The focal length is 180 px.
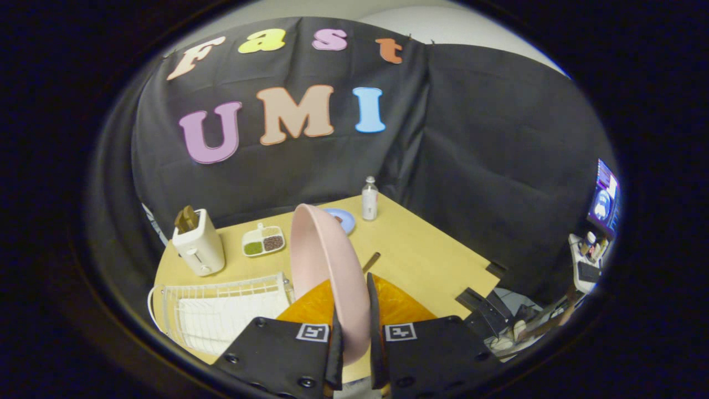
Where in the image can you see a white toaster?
(198, 245)

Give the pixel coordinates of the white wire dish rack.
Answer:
[221, 310]

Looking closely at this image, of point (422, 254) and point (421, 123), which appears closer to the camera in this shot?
point (422, 254)

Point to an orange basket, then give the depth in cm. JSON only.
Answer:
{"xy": [399, 305], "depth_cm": 8.9}

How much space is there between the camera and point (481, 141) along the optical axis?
793 mm

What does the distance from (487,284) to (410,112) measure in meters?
1.160

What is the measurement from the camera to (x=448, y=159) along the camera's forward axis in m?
1.021

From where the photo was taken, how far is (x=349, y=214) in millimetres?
765

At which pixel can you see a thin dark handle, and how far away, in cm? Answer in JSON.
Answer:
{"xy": [372, 261], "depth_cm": 53.0}

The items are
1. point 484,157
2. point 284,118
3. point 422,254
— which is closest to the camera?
point 422,254

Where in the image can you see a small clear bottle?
[369, 199]

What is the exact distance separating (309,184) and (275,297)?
0.703m

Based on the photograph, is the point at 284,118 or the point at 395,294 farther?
the point at 284,118

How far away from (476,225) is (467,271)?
24.49 inches

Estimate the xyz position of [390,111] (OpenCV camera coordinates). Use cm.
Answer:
(19.3, -66.4, 95.0)

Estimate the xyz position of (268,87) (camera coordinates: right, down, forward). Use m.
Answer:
(-0.425, -0.643, 0.585)

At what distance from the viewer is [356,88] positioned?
79.3 centimetres

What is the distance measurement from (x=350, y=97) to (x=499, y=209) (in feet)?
3.533

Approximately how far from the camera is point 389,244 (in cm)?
61.1

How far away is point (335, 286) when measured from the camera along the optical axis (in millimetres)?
86

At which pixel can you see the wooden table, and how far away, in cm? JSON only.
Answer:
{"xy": [421, 255], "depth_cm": 55.1}

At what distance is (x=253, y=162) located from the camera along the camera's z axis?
2.418 ft

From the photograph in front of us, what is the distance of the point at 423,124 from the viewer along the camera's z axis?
109.3cm
